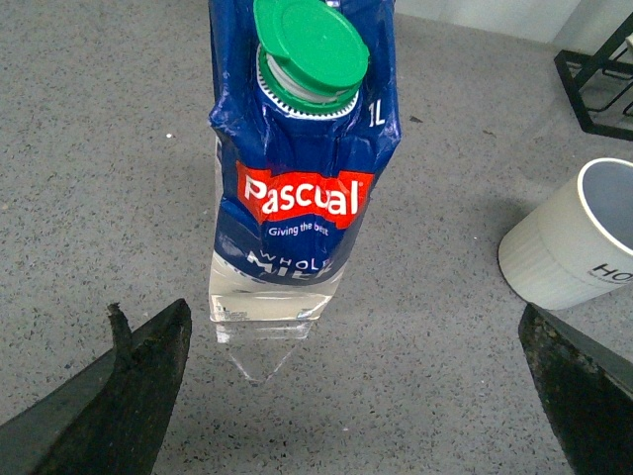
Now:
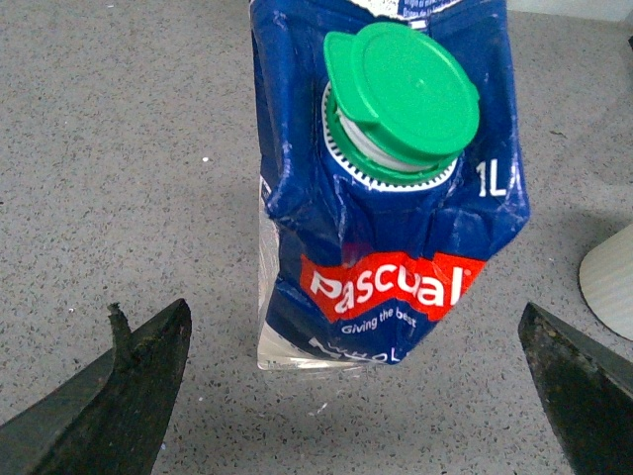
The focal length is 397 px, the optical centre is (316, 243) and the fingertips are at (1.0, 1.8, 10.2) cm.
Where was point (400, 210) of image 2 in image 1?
[312, 135]
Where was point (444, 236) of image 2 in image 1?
[345, 156]
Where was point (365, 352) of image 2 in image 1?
[290, 259]
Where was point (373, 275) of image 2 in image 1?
[294, 190]
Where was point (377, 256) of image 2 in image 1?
[297, 175]
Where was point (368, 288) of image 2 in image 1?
[290, 199]
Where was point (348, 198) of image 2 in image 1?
[272, 121]
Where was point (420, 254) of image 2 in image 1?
[329, 174]
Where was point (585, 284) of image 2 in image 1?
[502, 259]
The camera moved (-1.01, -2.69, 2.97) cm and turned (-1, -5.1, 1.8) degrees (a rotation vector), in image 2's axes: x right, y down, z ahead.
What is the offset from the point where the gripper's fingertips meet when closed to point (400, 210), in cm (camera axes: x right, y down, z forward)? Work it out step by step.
In image 1: (312, 135)
Lens distortion: small
With the camera's turn undone = (312, 135) rotated by (1, 5.1, -1.8) degrees = (344, 127)
Parallax in y = 127 − 210 = -83 px
Pixels from centre = 127 − 243 = -116 px
Depth = (focal length × move down − pixels from centre × move ahead) / parallax = (397 × (-2.69) − (-116) × 2.97) / (-83) = (-1067.93 − (-344.52)) / (-83) = -723.41 / (-83) = 8.7 cm
Right of the camera = (x − centre x) × depth / focal length = (400 − 316) × 8.7 / 397 = 1.8 cm
Down from the camera = (y − centre y) × depth / focal length = (210 − 243) × 8.7 / 397 = -0.7 cm
Offset = (right, down, depth) − fingertips = (1.8, -0.7, 8.7) − (1.0, 1.8, 10.2) = (0.8, -2.5, -1.5) cm
Between the fingers? no
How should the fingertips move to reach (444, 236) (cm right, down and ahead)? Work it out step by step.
In image 1: (345, 156)
Lens distortion: small
With the camera's turn undone = (345, 156) rotated by (1, 5.1, -1.8) degrees = (378, 146)
Parallax in y = 146 − 236 = -90 px
Pixels from centre = 146 − 243 = -97 px
Depth = (focal length × move down − pixels from centre × move ahead) / parallax = (397 × (-2.69) − (-97) × 2.97) / (-90) = (-1067.93 − (-288.09)) / (-90) = -779.84 / (-90) = 8.7 cm
Right of the camera = (x − centre x) × depth / focal length = (444 − 316) × 8.7 / 397 = 2.8 cm
Down from the camera = (y − centre y) × depth / focal length = (236 − 243) × 8.7 / 397 = -0.2 cm
Offset = (right, down, depth) − fingertips = (2.8, -0.2, 8.7) − (1.0, 1.8, 10.2) = (1.8, -2.0, -1.5) cm
Between the fingers? no
